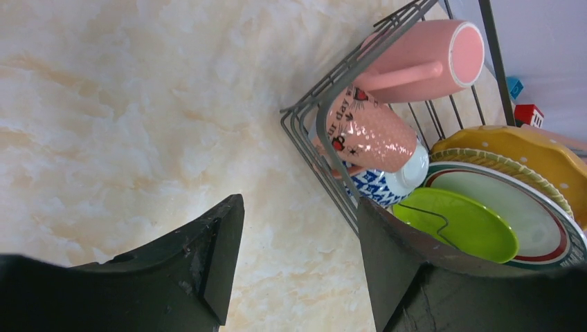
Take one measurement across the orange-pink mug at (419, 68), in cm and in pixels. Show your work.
True size: about 7.0 cm
Endpoints: (413, 26), (424, 99)
Size in the image = sqrt((424 - 413)^2 + (99 - 26)^2) = 74 px
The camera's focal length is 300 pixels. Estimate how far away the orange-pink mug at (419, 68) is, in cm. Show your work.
Distance = focal length * true size / size in the image = 300 * 7.0 / 74 = 28.4 cm
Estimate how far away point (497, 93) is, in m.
0.570
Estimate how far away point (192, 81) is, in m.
0.265
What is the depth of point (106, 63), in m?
0.228
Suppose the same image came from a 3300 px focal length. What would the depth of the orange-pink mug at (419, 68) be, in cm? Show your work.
Distance = focal length * true size / size in the image = 3300 * 7.0 / 74 = 312.2 cm
